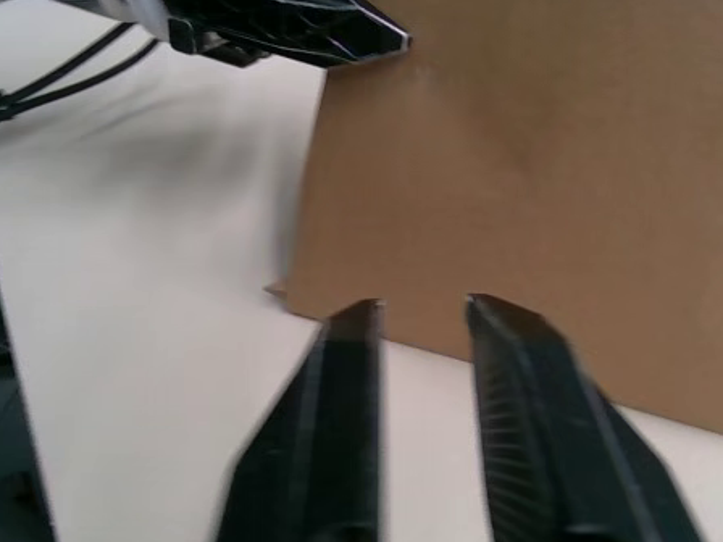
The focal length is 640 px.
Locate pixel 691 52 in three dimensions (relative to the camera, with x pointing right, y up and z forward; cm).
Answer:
(9.5, 6.3, 17.9)

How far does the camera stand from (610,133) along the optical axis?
19.6cm

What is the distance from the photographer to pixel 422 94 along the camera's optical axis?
0.21 m

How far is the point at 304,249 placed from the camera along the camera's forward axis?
9.80 inches

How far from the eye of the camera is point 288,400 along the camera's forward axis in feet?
0.23

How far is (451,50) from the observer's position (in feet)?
0.66

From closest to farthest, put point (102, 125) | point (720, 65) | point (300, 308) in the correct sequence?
point (720, 65)
point (300, 308)
point (102, 125)

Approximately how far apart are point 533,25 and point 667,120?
5.0 cm

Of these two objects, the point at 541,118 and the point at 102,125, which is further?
the point at 102,125

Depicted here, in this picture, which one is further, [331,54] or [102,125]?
[102,125]

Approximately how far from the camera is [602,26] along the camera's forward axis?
0.603 ft

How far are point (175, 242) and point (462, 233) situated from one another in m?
0.14

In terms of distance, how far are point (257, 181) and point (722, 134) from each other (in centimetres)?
22.3

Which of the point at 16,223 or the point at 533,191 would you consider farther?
the point at 16,223

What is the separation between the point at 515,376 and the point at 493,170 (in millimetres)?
153

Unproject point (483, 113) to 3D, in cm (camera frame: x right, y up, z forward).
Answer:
(4.0, 5.2, 20.7)

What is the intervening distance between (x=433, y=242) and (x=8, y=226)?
20.7 cm

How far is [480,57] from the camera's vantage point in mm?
200

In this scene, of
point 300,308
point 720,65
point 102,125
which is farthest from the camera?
point 102,125

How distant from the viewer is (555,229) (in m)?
0.21

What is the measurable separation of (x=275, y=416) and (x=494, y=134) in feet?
0.53

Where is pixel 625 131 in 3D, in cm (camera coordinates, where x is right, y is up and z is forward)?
(8.2, 4.3, 19.4)

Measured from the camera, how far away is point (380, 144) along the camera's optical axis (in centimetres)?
22.4
